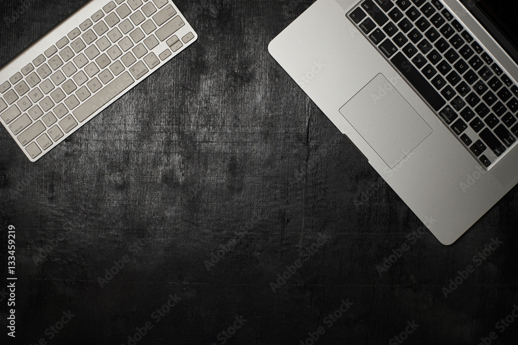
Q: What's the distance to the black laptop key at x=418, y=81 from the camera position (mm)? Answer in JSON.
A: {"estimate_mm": 553}
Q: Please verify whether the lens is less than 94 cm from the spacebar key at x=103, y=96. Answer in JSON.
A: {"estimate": true}
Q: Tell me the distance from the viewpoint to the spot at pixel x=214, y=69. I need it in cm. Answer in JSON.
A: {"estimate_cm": 59.8}
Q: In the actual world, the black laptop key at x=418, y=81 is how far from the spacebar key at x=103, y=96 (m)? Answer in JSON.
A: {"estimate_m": 0.419}
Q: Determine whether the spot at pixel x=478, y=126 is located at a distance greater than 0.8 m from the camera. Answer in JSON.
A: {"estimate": false}
